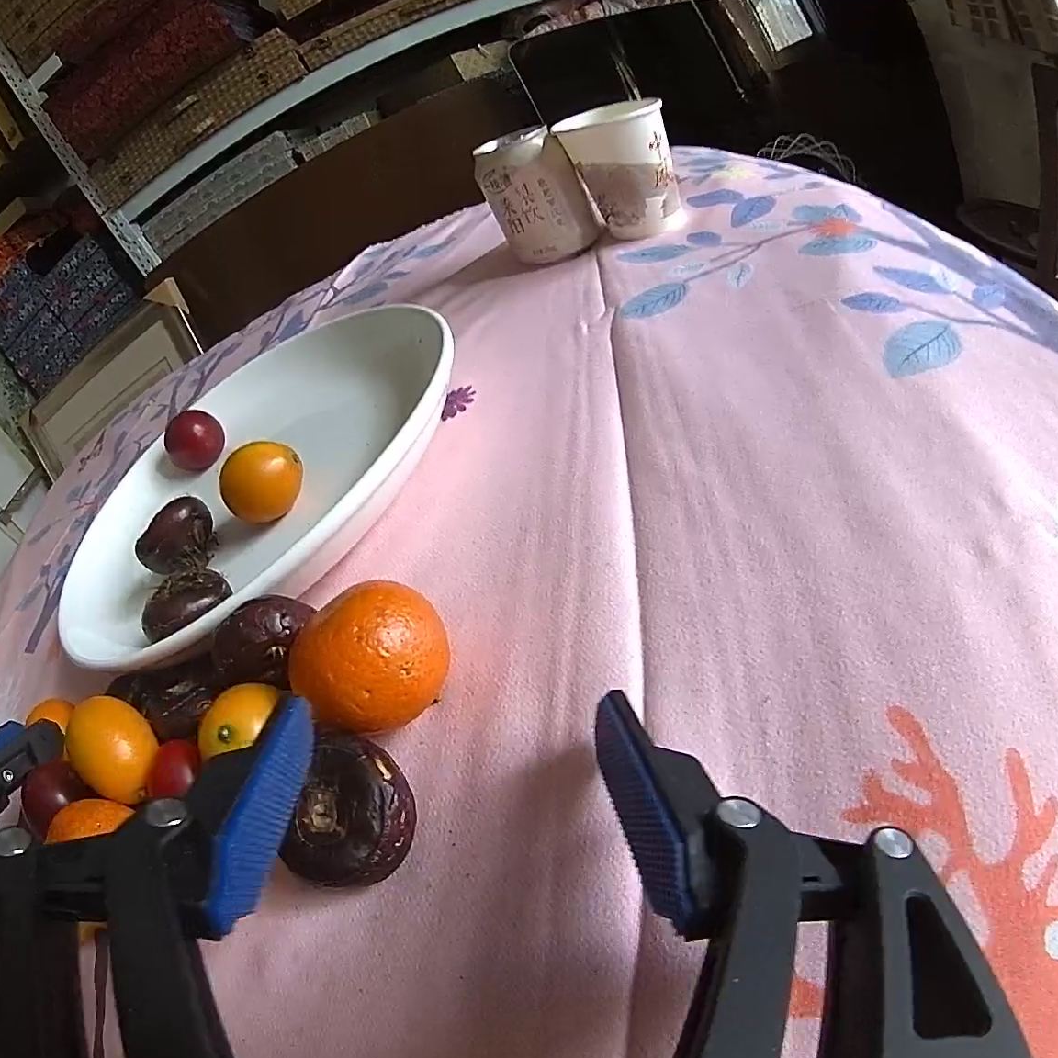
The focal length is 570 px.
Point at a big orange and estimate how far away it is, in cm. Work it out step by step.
Position in the image: (370, 655)
Edge pixels: (327, 604), (419, 715)
Size in pixels = sqrt((419 - 327)**2 + (715 - 604)**2) = 144 px
True size ~ 3.8 cm
Depth = focal length * true size / size in pixels = 570 * 3.8 / 144 = 15.0 cm
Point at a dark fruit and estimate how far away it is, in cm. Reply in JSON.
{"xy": [346, 809], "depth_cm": 12.6}
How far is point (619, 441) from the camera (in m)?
0.193
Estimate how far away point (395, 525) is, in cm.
22.3
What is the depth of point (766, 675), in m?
0.117
